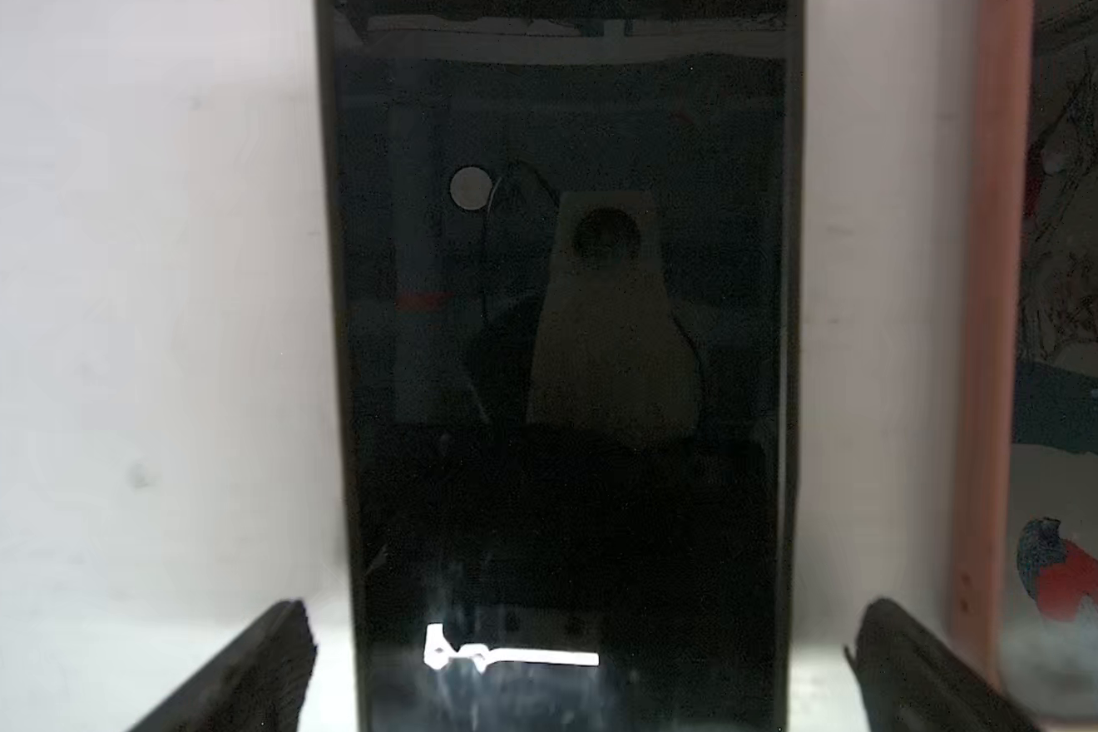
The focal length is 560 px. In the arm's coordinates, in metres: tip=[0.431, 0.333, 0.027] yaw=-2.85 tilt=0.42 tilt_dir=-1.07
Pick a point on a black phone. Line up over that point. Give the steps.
Black phone: at (567, 336)
Where the gripper would land: (580, 618)
Gap right in the picture ≈ -0.002 m
Gap up in the picture ≈ 0.045 m
Picture right, in the arm's axes = (cos(yaw), sin(yaw)) = (cos(-2.85), sin(-2.85)) = (-0.958, -0.287)
Picture up, in the arm's axes = (-sin(yaw), cos(yaw)) = (0.287, -0.958)
Move = gap right × picture right + gap up × picture up = -0.002 × (-0.958, -0.287) + 0.045 × (0.287, -0.958) = (0.015, -0.043) m
Goal = tip + move = (0.431, 0.333) + (0.015, -0.043) = (0.446, 0.290) m
Distance to move = √(0.015² + (-0.043)²) = 0.046 m
Already lined up (within 0.02 m)? 0.046 ≥ 0.02, so no
